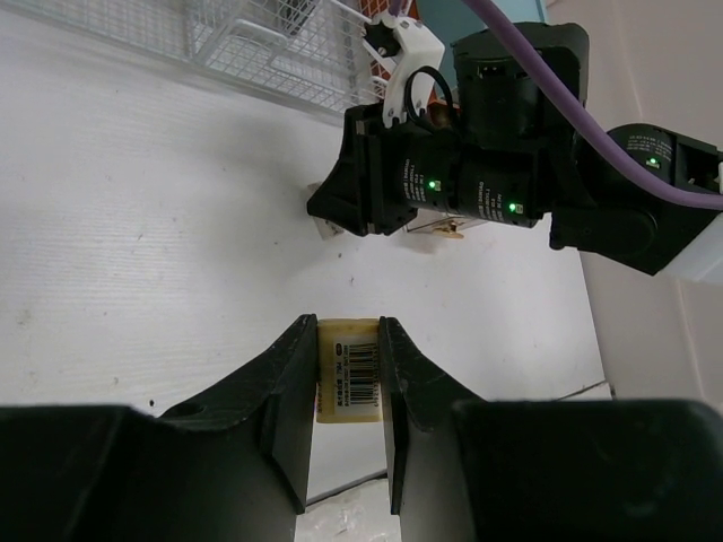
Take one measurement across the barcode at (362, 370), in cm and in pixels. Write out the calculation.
Real span ≈ 1.9 cm
Edge pixels: (362, 345), (364, 404)
Apparent span = √((364 - 362)² + (404 - 345)²) = 59 px
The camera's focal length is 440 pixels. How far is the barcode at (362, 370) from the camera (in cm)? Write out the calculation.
Distance = focal length × real span / apparent span = 440 × 1.9 / 59 = 14.2 cm
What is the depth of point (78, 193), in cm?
29.3
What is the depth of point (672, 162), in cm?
24.8
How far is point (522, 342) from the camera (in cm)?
62.0
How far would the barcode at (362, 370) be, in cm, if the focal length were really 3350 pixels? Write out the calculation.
Distance = focal length × real span / apparent span = 3350 × 1.9 / 59 = 107.9 cm
